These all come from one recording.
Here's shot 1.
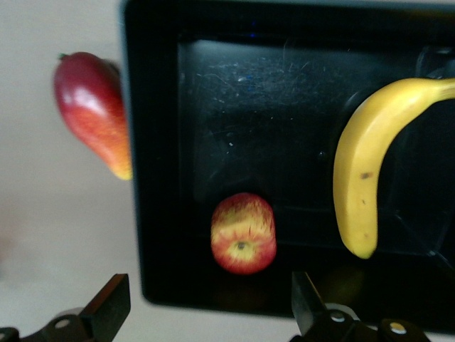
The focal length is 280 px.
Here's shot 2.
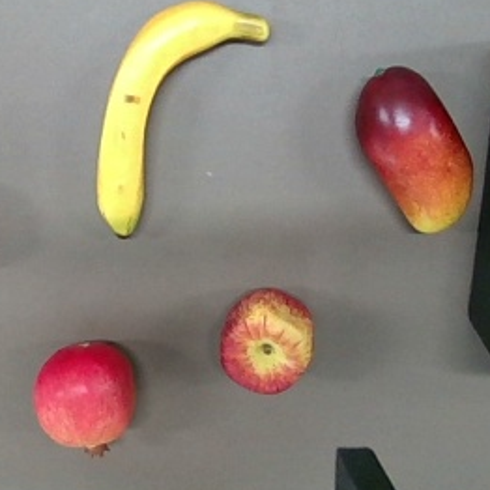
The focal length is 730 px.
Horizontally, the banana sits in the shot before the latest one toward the right.
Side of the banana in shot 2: left.
